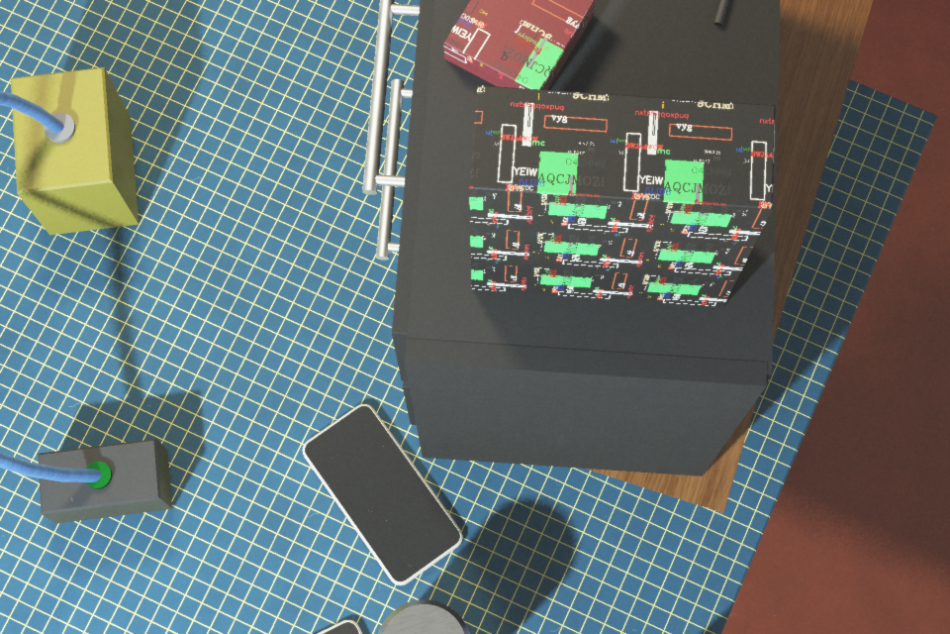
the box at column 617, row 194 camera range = 3.1 ft
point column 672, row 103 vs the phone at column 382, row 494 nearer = point column 672, row 103
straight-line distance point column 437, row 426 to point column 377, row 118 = 0.8 ft
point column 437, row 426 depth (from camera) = 4.3 ft
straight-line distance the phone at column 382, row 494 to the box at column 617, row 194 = 1.8 ft
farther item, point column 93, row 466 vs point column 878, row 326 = point column 878, row 326
